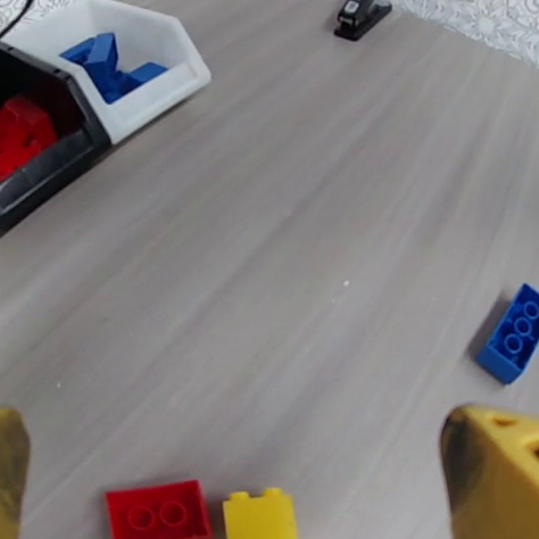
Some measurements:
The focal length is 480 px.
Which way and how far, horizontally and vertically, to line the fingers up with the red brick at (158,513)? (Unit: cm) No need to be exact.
left: 4 centimeters, down: 14 centimeters
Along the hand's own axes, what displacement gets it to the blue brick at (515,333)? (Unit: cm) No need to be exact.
right: 18 centimeters, down: 10 centimeters, forward: 13 centimeters
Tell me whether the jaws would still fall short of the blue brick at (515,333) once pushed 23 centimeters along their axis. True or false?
false
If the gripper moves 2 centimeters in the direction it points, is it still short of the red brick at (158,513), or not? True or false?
true
